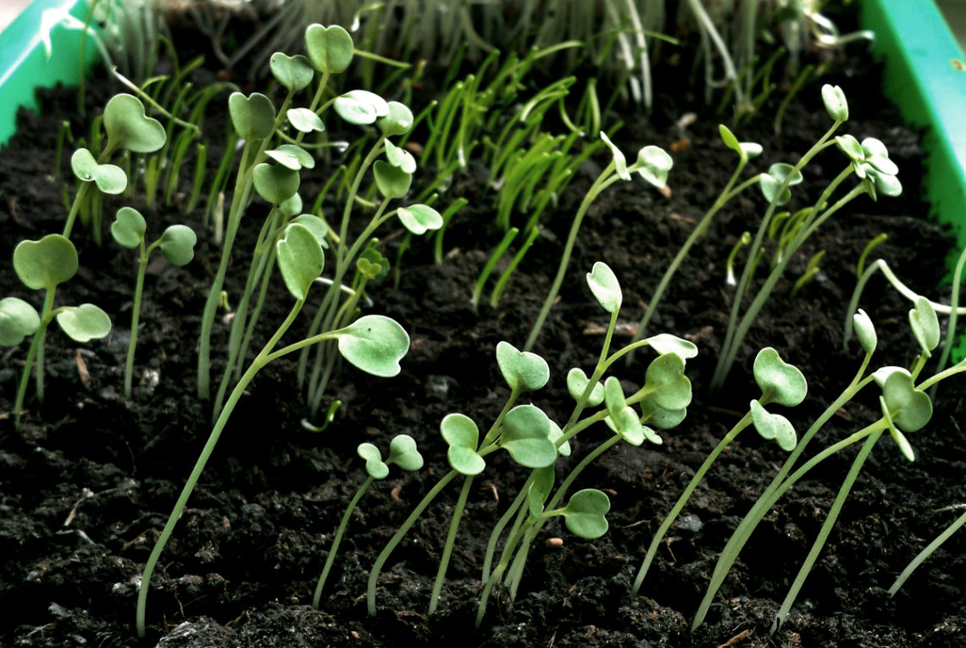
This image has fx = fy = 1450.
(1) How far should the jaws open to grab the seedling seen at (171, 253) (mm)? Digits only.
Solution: 14
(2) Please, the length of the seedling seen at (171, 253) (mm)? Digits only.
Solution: 34
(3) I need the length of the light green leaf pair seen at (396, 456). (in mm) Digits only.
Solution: 10
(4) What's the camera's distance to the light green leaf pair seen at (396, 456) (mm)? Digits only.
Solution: 248
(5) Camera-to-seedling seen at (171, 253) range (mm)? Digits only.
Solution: 268
